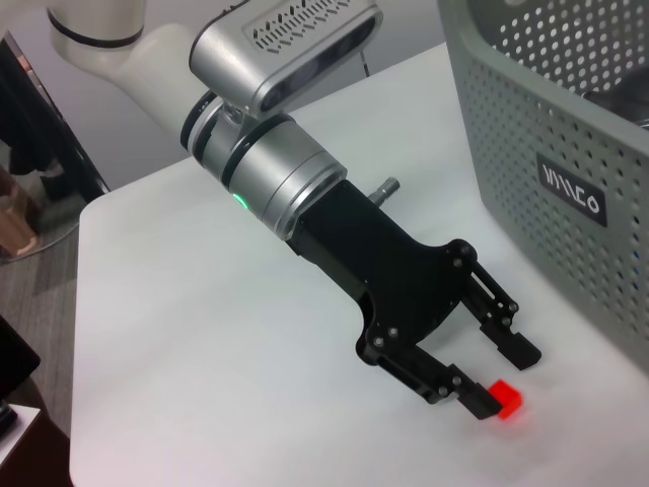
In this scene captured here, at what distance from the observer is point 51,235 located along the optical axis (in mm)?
2233

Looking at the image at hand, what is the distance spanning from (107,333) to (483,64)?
36.6 cm

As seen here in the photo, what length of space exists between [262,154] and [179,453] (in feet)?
0.66

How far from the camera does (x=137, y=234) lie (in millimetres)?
616

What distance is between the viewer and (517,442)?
0.33 metres

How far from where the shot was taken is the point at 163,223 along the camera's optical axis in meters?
0.62

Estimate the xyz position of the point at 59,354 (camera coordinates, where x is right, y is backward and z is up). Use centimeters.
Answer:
(-74.4, -170.2, -29.5)

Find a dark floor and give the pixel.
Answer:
(29, 334)

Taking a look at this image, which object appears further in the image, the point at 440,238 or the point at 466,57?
the point at 440,238

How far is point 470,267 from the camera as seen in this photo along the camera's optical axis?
1.100ft

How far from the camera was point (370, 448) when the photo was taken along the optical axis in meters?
0.36

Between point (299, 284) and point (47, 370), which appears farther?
point (47, 370)

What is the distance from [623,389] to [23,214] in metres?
2.41

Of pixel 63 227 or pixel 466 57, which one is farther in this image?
pixel 63 227

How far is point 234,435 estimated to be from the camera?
394 millimetres

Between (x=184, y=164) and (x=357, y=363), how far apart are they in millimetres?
385

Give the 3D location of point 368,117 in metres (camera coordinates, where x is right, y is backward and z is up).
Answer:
(0.040, -0.647, 0.137)

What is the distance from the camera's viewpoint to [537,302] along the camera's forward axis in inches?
15.61
